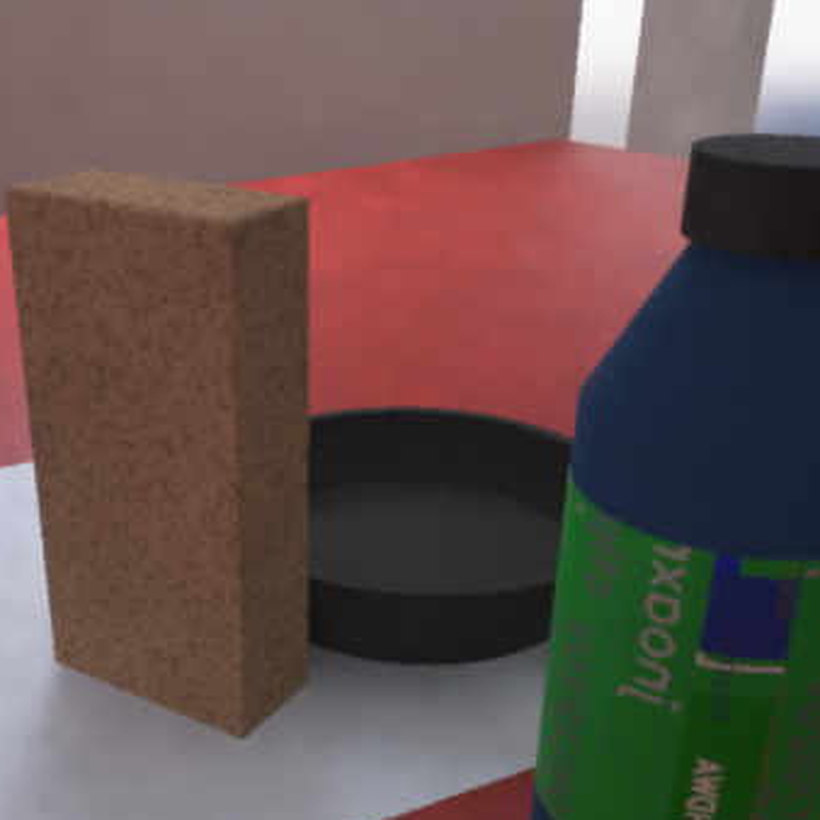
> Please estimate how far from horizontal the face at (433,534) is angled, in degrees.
0
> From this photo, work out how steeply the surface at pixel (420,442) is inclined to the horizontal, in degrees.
74
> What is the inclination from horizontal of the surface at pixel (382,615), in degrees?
79
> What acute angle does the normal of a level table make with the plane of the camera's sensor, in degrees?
21
